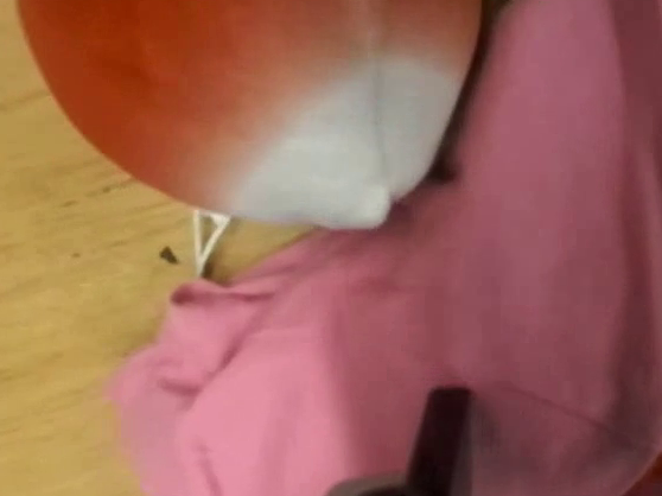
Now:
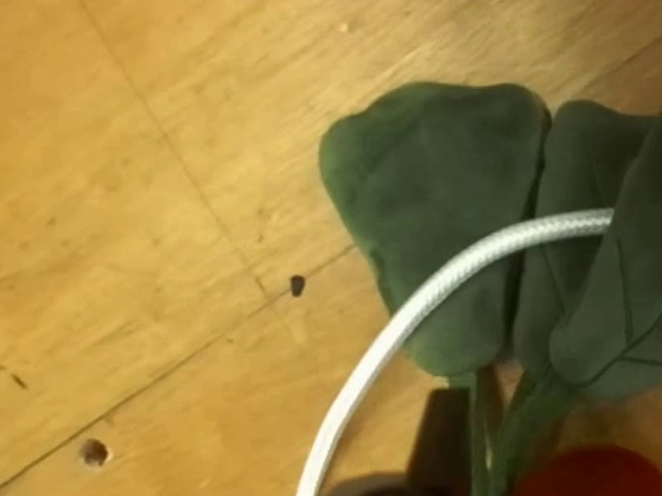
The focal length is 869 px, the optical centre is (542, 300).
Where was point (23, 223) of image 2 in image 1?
out of view
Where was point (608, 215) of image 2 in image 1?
out of view
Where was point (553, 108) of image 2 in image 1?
out of view
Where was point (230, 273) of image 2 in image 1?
out of view
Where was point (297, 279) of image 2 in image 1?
out of view
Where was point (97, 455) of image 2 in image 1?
out of view
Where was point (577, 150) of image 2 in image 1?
out of view
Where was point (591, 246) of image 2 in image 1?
out of view
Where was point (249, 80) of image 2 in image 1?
out of view
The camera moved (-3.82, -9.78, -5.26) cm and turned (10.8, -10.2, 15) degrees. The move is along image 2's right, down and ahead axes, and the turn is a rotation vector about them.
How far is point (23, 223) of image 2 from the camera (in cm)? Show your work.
In image 1: out of view, so can't triangulate
Estimated depth: about 27.6 cm
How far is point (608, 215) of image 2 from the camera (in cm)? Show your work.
In image 1: out of view, so can't triangulate
Estimated depth: about 22.2 cm
